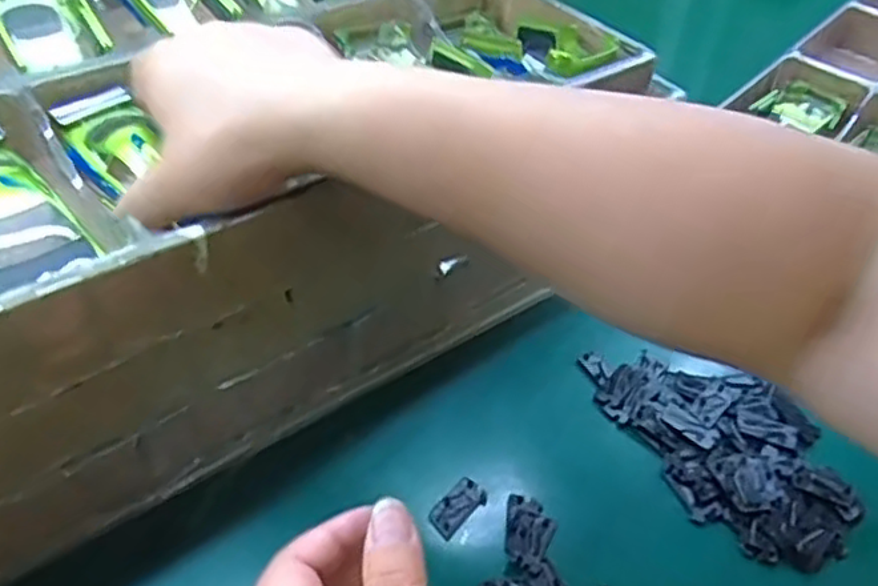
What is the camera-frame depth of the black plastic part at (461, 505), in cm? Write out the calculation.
Opposite edges: (479, 485), (434, 530)
Actual size across the line of sight ≈ 3.4 cm
Size in the image = sqrt((479 - 434)^2 + (530 - 485)^2) = 64 px
Focal length ≈ 810 px
Distance = focal length * actual size / size in the image = 810 * 3.4 / 64 = 43.0 cm
